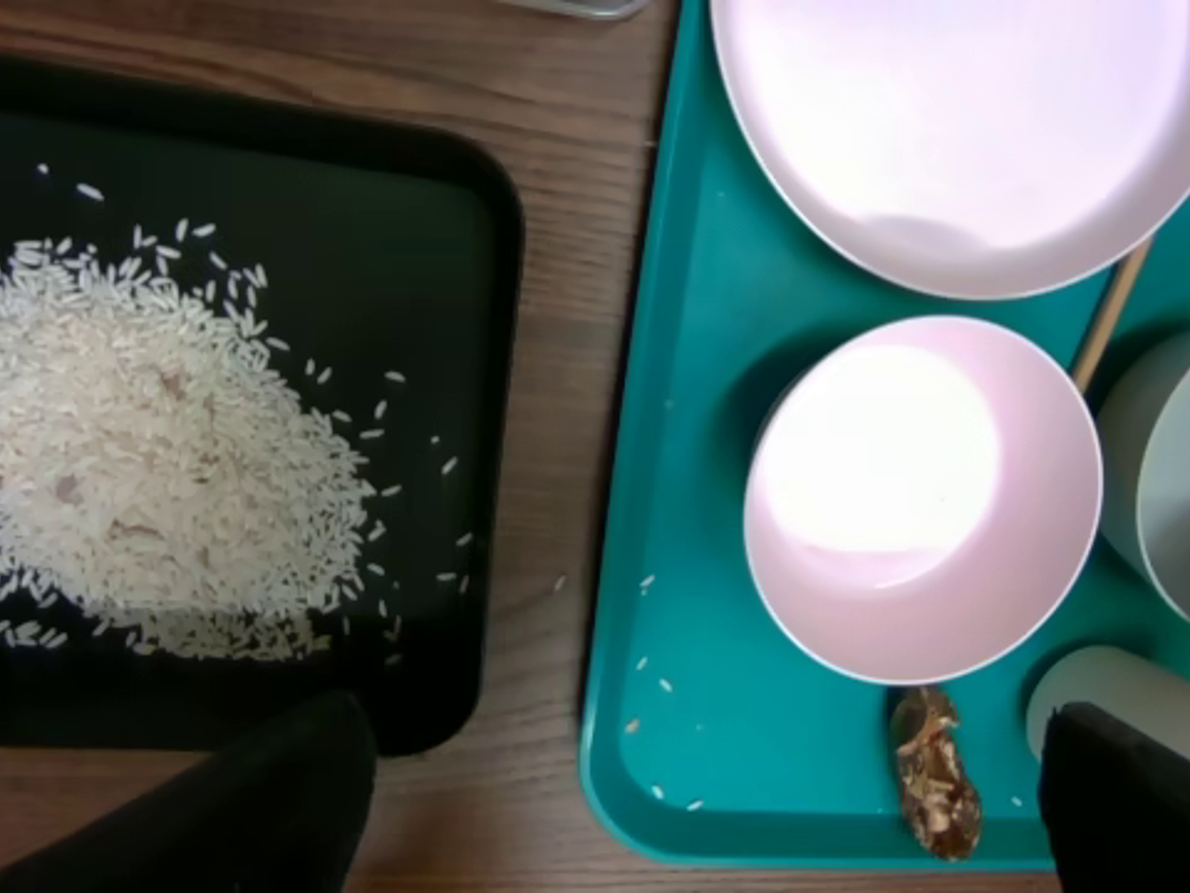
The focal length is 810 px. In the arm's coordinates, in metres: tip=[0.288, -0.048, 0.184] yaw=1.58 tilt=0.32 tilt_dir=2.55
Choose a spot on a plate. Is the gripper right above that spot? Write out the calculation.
Plate: pixel (982, 125)
Spot straight below the gripper: (608, 441)
Error right in the picture ≈ 0.129 m
Error up in the picture ≈ 0.108 m
Picture right, in the arm's axes = (cos(yaw), sin(yaw)) = (cos(1.58), sin(1.58)) = (-0.009, 1.000)
Picture up, in the arm's axes = (-sin(yaw), cos(yaw)) = (-1.000, -0.009)
Move = error right × picture right + error up × picture up = 0.129 × (-0.009, 1.000) + 0.108 × (-1.000, -0.009) = (-0.109, 0.128) m
Target = tip + move = (0.288, -0.048) + (-0.109, 0.128) = (0.179, 0.080) m
Length of the move = √((-0.109)² + 0.128²) = 0.168 m
Lined up (within 0.02 m)? 0.168 ≥ 0.02, so no
